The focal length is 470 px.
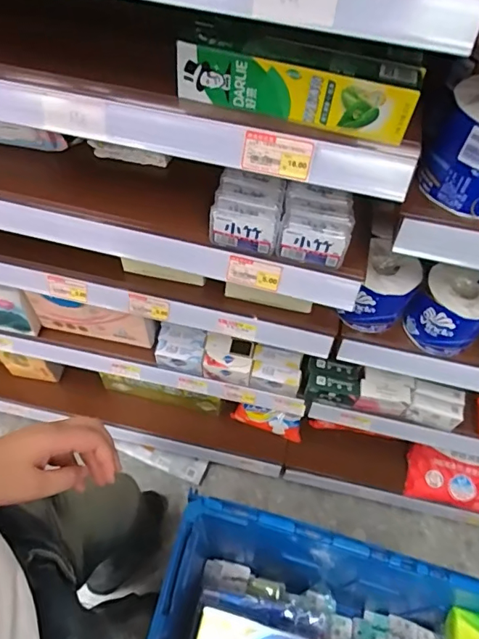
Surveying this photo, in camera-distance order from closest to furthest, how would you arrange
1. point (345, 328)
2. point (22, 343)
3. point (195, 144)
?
point (195, 144)
point (345, 328)
point (22, 343)

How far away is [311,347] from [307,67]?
0.435 meters

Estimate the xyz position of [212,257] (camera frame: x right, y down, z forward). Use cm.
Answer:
(-3.6, -8.1, 61.4)

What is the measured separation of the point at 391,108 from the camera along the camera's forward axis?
44.2 cm

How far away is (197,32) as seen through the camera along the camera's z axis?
0.461 meters

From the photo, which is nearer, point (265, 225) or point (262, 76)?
point (262, 76)

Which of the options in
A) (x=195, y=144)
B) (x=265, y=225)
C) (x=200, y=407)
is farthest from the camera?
(x=200, y=407)

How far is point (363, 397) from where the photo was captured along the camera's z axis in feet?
3.095

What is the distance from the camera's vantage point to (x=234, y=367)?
0.956 metres

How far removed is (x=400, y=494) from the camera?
1.231 metres

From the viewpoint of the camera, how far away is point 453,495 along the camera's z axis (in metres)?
1.193

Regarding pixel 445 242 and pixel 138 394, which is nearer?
pixel 445 242

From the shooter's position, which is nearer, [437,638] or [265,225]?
[265,225]

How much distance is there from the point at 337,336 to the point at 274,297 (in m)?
0.118

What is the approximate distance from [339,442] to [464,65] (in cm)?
97.4

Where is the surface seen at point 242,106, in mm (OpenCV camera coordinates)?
(3, -220, 482)

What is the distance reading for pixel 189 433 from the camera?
4.248 ft

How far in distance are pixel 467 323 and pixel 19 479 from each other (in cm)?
58.9

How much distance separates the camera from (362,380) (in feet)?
3.087

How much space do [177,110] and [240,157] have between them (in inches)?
3.14

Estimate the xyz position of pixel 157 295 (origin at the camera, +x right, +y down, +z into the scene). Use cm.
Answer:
(-13.6, -4.0, 78.0)

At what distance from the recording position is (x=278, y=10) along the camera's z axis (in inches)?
14.16

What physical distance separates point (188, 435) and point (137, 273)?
0.652 m
